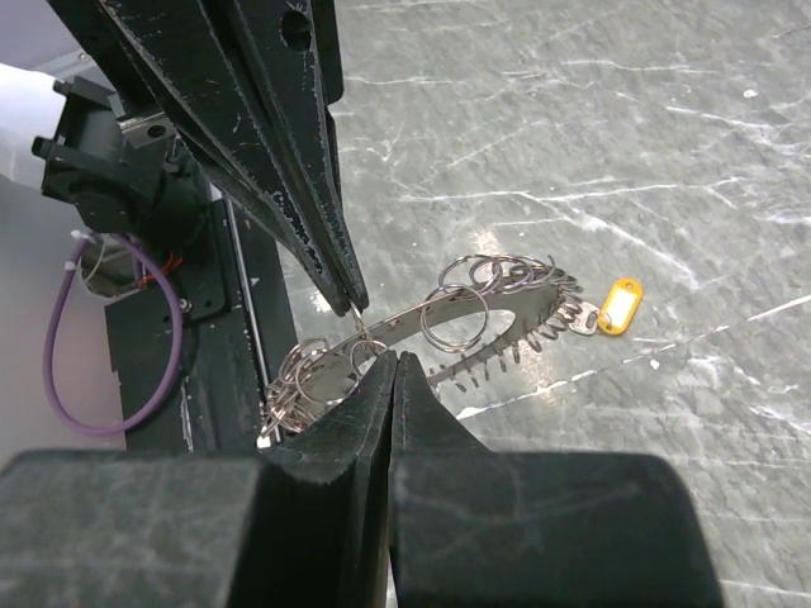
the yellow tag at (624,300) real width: 2 centimeters
